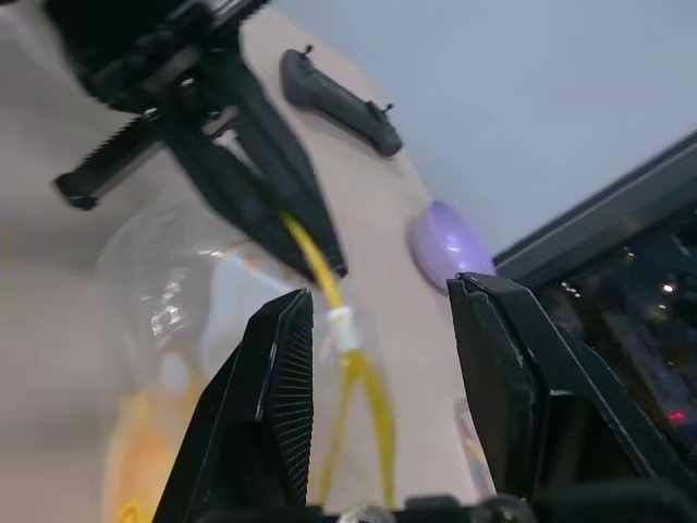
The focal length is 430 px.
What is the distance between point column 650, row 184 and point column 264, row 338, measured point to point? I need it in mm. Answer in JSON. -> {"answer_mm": 693}
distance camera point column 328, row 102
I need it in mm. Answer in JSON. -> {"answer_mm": 536}
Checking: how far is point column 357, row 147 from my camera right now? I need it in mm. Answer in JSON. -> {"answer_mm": 608}
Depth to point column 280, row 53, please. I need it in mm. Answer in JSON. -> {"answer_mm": 592}
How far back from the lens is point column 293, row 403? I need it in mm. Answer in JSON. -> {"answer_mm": 74}
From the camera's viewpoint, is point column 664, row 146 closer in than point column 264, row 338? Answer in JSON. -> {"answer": false}
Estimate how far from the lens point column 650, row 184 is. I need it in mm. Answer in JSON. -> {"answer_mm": 594}
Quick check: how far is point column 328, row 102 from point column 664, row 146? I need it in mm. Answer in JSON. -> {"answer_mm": 498}
